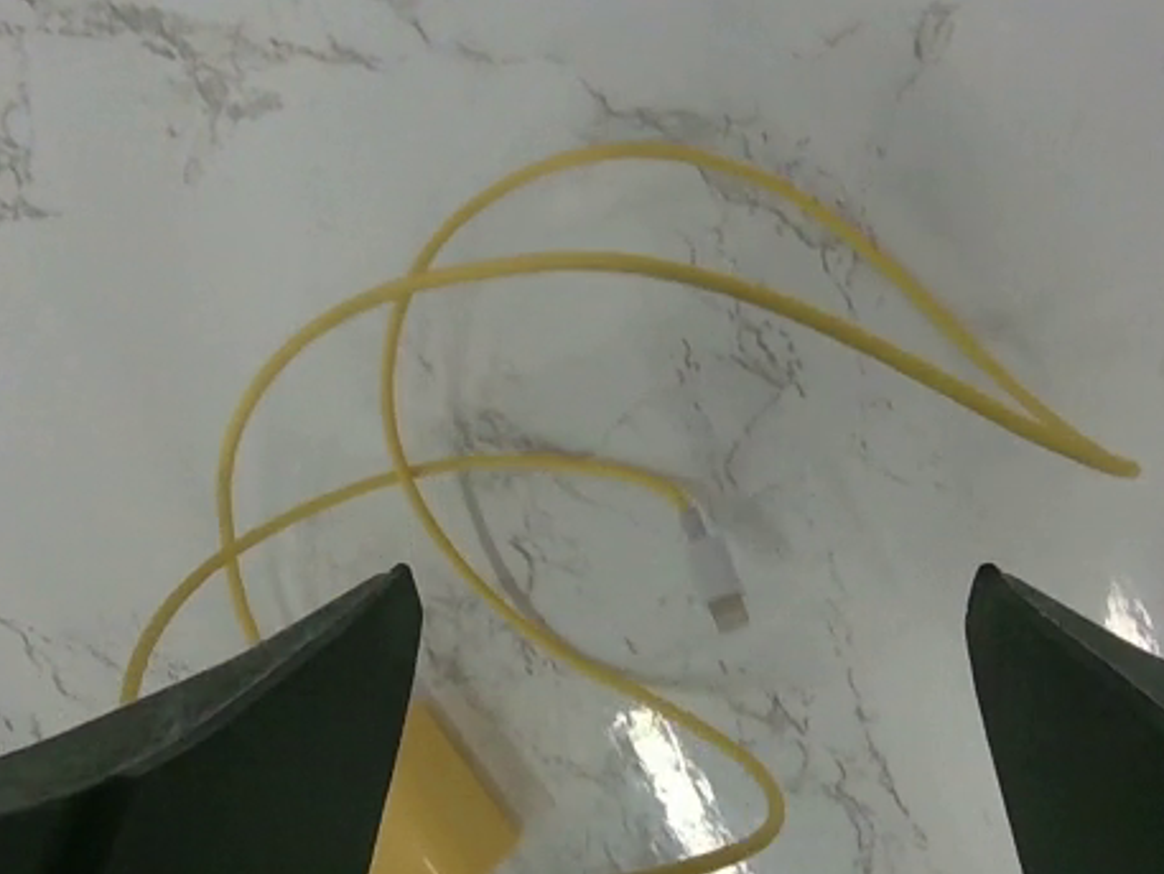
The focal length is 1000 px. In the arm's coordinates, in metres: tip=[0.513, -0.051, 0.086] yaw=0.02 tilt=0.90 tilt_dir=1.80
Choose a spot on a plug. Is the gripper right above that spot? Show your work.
Plug: pixel (441, 867)
Going straight down, the gripper lands at: (773, 555)
Gap right in the picture ≈ -0.067 m
Gap up in the picture ≈ -0.065 m
Picture right, in the arm's axes = (cos(yaw), sin(yaw)) = (cos(0.02), sin(0.02)) = (1.000, 0.020)
Picture up, in the arm's axes = (-sin(yaw), cos(yaw)) = (-0.020, 1.000)
Move = gap right * picture right + gap up * picture up = -0.067 * (1.000, 0.020) + (-0.065) * (-0.020, 1.000) = (-0.066, -0.066) m
Goal = tip + move = (0.513, -0.051) + (-0.066, -0.066) = (0.447, -0.117) m
Length of the move = sqrt((-0.066)^2 + (-0.066)^2) = 0.093 m
Lined up (within 0.02 m)? 0.093 >= 0.02, so no
